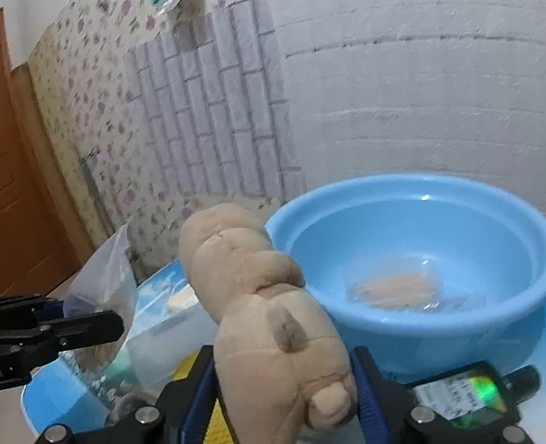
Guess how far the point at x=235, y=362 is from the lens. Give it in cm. 9.1 cm or so.
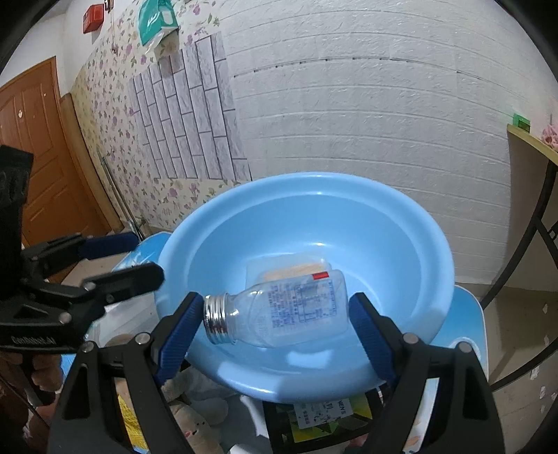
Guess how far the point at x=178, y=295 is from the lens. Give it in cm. 15.0 cm or so.
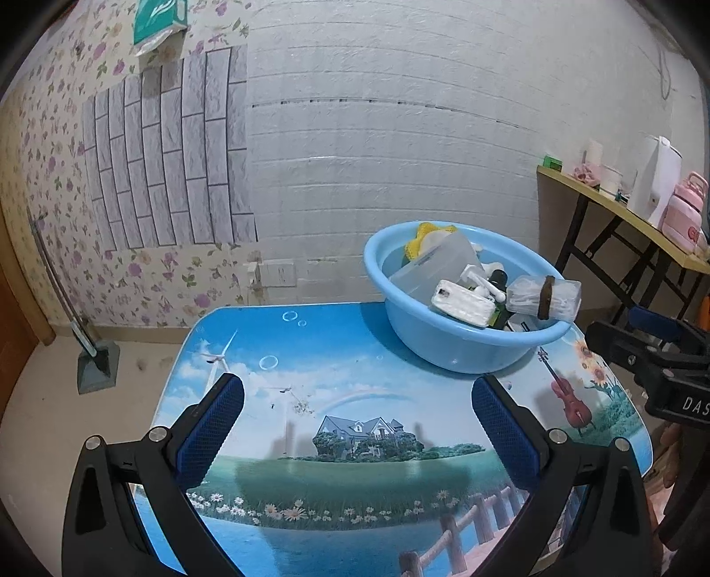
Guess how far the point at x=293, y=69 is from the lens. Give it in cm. 49.0 cm or so.
